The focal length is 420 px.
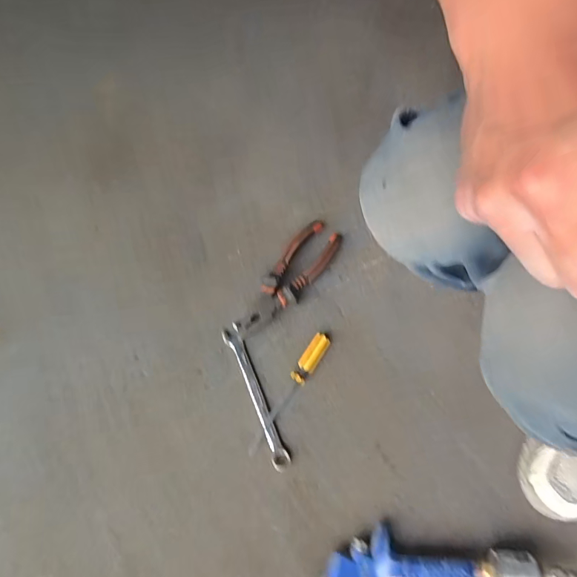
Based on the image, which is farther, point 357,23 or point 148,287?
point 357,23

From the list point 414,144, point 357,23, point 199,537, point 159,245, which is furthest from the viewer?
point 357,23

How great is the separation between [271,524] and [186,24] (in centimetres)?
84.5

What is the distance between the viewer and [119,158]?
630 millimetres

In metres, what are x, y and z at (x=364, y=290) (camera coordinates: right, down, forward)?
(0.104, 0.002, 0.575)

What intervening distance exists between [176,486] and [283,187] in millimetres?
417

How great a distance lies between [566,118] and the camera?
0.429 ft

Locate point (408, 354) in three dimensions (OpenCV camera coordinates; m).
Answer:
(0.158, 0.087, 0.555)

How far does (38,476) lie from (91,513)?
0.254 feet

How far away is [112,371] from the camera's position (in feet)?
1.780

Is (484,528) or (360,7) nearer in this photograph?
(484,528)

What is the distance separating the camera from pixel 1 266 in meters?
0.585

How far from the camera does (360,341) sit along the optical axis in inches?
21.77

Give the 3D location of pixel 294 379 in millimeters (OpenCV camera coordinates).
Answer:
(8, 112, 524)

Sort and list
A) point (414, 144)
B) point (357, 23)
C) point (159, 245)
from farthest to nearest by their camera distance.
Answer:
point (357, 23) → point (159, 245) → point (414, 144)

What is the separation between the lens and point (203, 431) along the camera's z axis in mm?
524

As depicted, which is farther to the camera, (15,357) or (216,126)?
(216,126)

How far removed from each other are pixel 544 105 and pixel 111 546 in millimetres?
566

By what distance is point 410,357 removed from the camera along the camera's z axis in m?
0.555

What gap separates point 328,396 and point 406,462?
122mm

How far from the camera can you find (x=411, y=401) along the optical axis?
53.9cm

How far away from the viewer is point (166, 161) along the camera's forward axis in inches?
24.73

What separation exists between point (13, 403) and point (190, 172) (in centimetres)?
38.1
